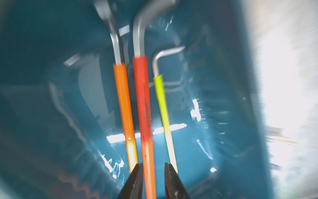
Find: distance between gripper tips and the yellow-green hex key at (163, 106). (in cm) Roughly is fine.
6 centimeters
